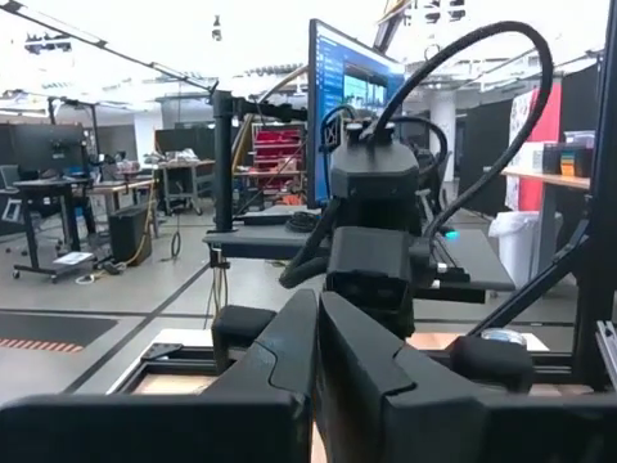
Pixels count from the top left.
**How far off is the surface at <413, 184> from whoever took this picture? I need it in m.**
Approximately 0.284 m.

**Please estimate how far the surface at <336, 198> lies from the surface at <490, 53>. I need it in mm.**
Best guess: 5368 mm.

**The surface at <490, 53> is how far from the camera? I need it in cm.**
About 485.2 cm.

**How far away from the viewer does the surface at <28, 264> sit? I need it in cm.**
About 404.5 cm.

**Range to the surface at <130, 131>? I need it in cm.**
521.6 cm.

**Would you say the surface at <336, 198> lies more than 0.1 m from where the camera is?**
Yes

